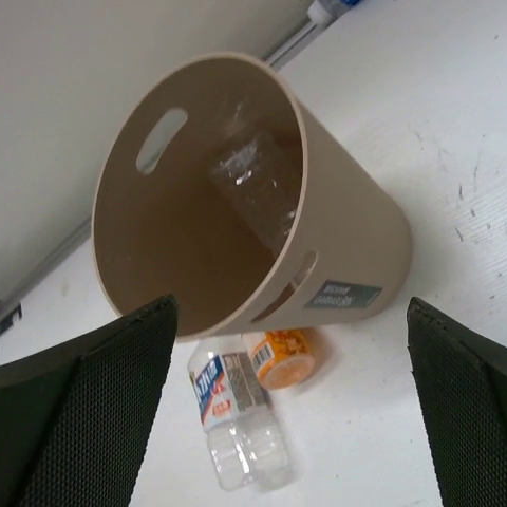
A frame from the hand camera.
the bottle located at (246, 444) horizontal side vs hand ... Left
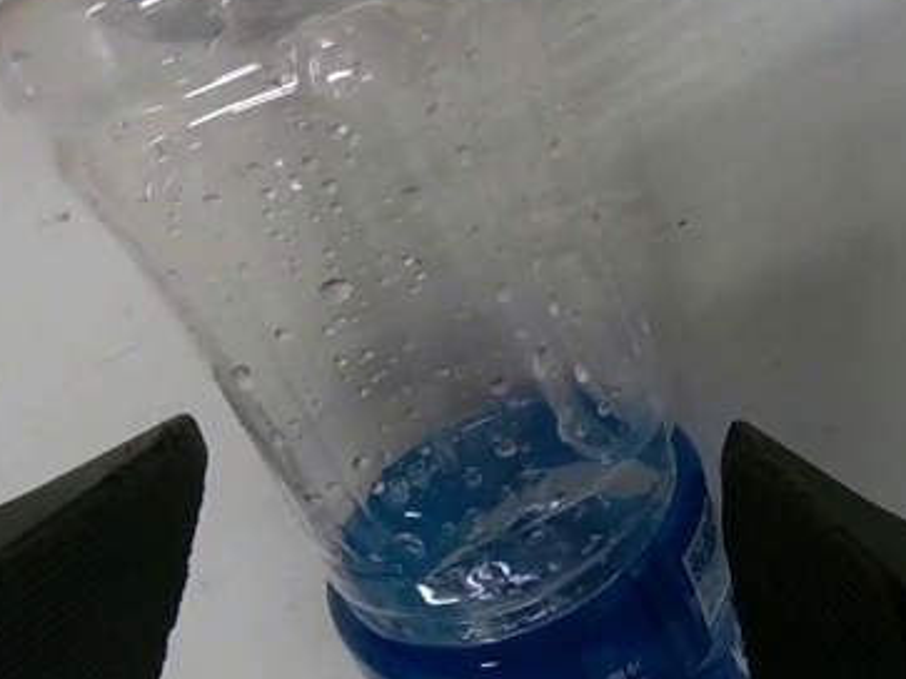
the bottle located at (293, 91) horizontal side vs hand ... Left
